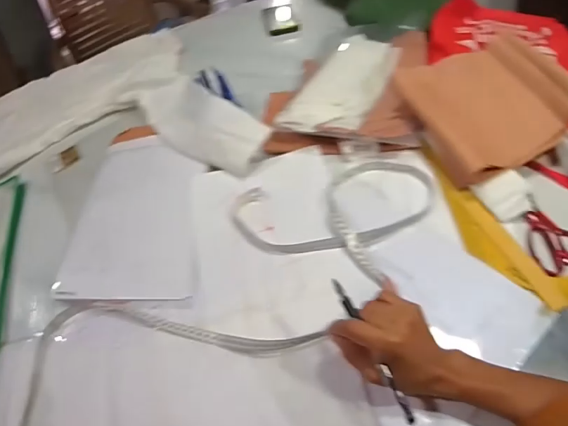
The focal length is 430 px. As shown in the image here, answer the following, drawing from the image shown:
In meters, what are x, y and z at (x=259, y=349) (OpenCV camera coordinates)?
(-0.027, 0.152, 0.466)

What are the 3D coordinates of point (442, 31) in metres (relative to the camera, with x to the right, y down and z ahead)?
(0.309, -0.344, 0.741)

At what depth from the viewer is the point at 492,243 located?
1.657ft

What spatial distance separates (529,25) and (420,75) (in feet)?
1.130

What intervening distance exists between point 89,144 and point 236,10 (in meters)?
0.591

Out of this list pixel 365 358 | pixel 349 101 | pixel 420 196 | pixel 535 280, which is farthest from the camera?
pixel 349 101

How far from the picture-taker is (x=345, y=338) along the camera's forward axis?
38.3 cm

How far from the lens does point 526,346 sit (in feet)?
1.323

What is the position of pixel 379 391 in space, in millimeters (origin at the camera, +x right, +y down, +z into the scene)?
(98, 187, 416)

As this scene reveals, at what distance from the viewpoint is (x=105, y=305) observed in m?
0.538

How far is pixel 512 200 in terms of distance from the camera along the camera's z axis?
20.66 inches

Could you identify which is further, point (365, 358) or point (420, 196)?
point (420, 196)

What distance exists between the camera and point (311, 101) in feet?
2.243

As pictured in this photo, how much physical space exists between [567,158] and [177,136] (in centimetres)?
64.2

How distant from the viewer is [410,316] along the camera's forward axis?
0.385m

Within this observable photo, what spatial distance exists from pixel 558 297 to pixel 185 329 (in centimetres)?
44.9

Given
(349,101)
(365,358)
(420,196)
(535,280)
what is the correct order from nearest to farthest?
1. (365,358)
2. (535,280)
3. (420,196)
4. (349,101)

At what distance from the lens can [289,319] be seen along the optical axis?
0.487 metres

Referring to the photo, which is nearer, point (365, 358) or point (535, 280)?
point (365, 358)

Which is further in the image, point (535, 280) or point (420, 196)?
point (420, 196)

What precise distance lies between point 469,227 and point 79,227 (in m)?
0.571

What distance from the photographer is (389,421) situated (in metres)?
0.396

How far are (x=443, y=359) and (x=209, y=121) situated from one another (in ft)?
1.542
